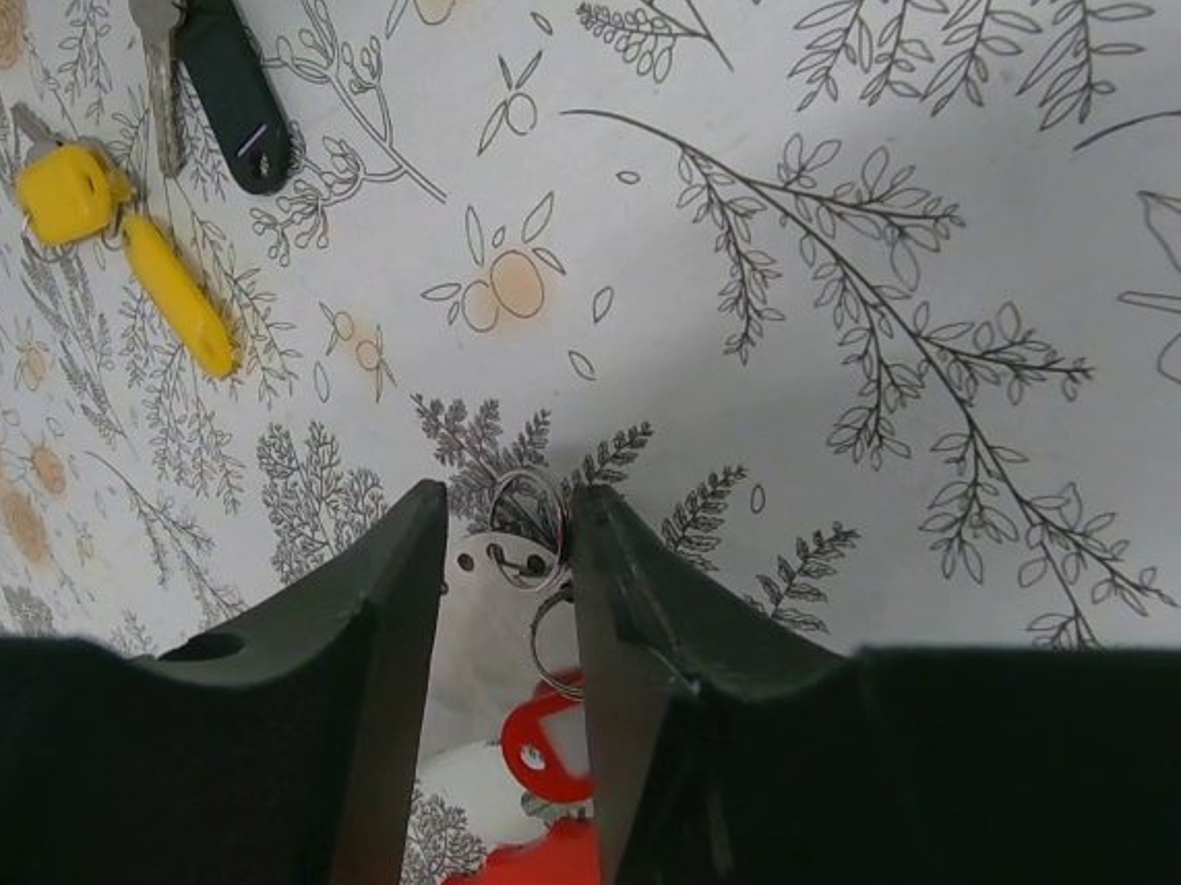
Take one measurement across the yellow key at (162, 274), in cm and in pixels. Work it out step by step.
True size ≈ 4.8 cm
Edges: (124, 220), (230, 371)
Size in the image = √((230 - 124)² + (371 - 220)²) = 184 px
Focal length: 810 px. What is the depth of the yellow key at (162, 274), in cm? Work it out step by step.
Depth = focal length × true size / size in the image = 810 × 4.8 / 184 = 21.1 cm
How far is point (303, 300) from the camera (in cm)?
18.4
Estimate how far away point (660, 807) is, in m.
0.062
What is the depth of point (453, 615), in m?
0.182
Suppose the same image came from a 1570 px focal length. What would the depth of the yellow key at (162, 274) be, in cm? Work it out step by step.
Depth = focal length × true size / size in the image = 1570 × 4.8 / 184 = 41.0 cm
